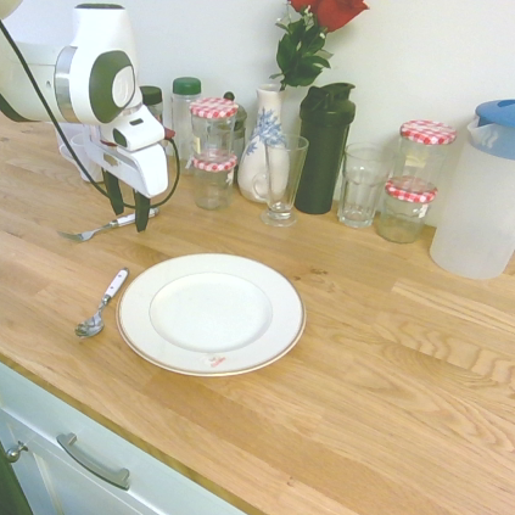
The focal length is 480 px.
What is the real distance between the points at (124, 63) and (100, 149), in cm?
21.0
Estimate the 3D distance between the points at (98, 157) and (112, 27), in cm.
23.9
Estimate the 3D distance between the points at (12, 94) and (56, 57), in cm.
7.3
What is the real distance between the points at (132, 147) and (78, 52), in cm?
14.3
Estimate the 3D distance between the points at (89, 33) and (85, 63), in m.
0.054
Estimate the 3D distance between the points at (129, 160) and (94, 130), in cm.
6.7
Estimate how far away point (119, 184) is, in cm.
86.4
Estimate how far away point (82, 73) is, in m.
0.580
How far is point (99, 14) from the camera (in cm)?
61.3
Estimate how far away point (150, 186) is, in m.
0.730
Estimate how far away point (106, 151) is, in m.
0.788
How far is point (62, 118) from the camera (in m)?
0.629
